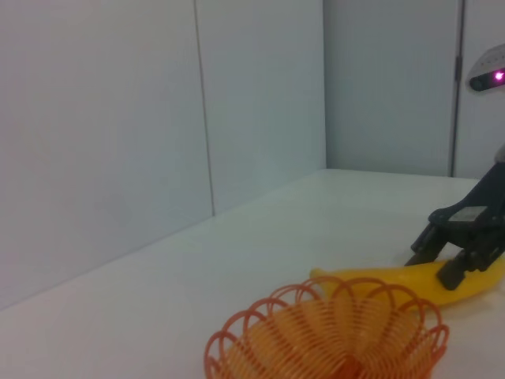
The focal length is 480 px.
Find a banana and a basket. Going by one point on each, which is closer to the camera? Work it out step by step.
Banana: at (418, 278), depth ≈ 42.5 cm
Basket: at (331, 335), depth ≈ 36.5 cm
Depths: 36.5 < 42.5
Answer: basket
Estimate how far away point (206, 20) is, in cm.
68.6
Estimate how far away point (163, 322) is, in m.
0.442
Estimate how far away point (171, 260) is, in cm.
58.7
